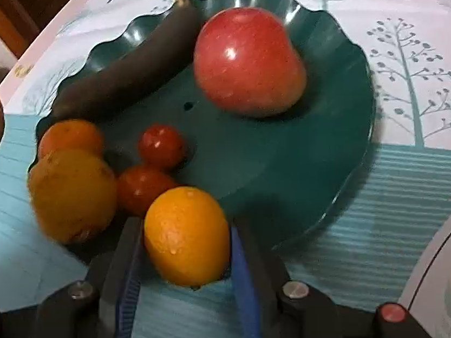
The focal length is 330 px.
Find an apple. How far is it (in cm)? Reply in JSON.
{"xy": [249, 66], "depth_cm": 16.0}
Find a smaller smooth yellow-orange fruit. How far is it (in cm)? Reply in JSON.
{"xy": [71, 187], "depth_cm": 15.5}
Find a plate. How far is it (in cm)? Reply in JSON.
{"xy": [282, 169], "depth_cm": 17.6}
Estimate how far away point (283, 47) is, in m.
0.161
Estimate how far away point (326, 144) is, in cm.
16.7
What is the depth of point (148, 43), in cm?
24.9
